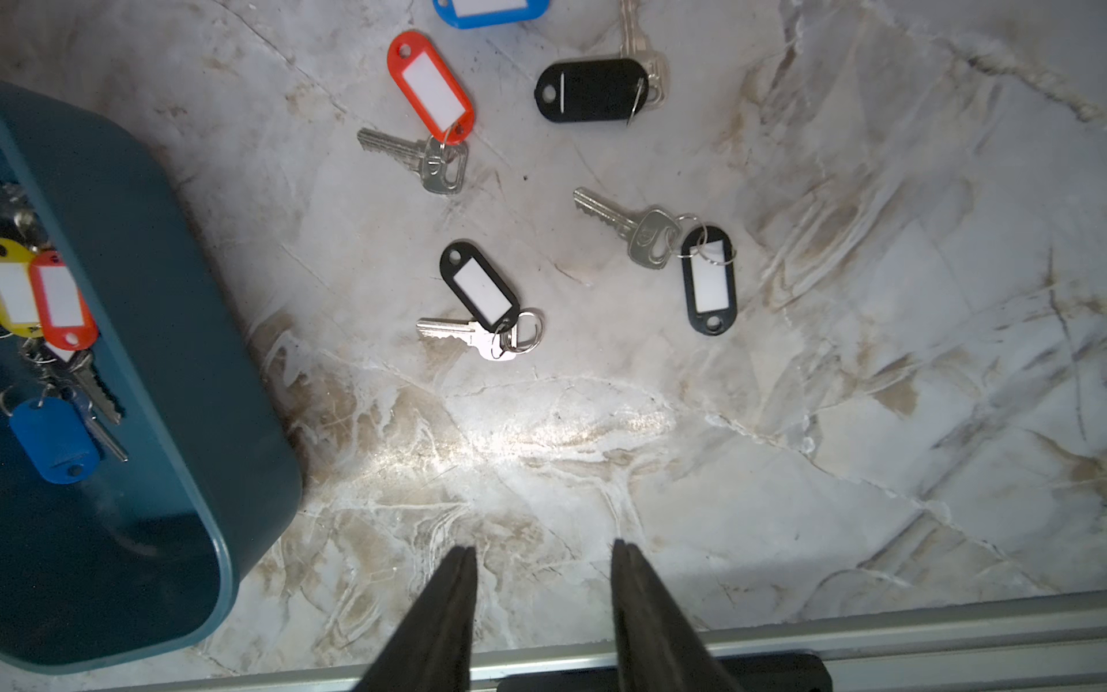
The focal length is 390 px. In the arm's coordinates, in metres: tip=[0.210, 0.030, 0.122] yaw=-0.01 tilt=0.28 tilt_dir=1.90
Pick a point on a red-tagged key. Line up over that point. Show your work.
Red-tagged key: at (428, 85)
Where the gripper would land: (569, 402)
Error right in the picture: about -0.063 m
Error up in the picture: about 0.139 m
Picture right, in the arm's axes = (cos(yaw), sin(yaw)) = (cos(-0.01), sin(-0.01)) = (1.000, -0.010)
Picture up, in the arm's axes = (-sin(yaw), cos(yaw)) = (0.010, 1.000)
Move = error right * picture right + error up * picture up = -0.063 * (1.000, -0.010) + 0.139 * (0.010, 1.000) = (-0.062, 0.140) m
New position = tip + move = (0.210, 0.030) + (-0.062, 0.140) = (0.148, 0.170) m
Distance to move = sqrt((-0.062)^2 + 0.140^2) = 0.153 m
Lined up before the move (within 0.02 m)? 0.153 >= 0.02, so no
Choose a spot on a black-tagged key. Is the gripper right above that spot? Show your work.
Black-tagged key: at (582, 90)
Where the gripper would land: (569, 402)
Error right in the picture: about 0.005 m
Error up in the picture: about 0.135 m
Picture right, in the arm's axes = (cos(yaw), sin(yaw)) = (cos(-0.01), sin(-0.01)) = (1.000, -0.010)
Picture up, in the arm's axes = (-sin(yaw), cos(yaw)) = (0.010, 1.000)
Move = error right * picture right + error up * picture up = 0.005 * (1.000, -0.010) + 0.135 * (0.010, 1.000) = (0.006, 0.135) m
New position = tip + move = (0.210, 0.030) + (0.006, 0.135) = (0.216, 0.165) m
Distance to move = sqrt(0.006^2 + 0.135^2) = 0.135 m
Lined up (within 0.02 m)? 0.135 >= 0.02, so no
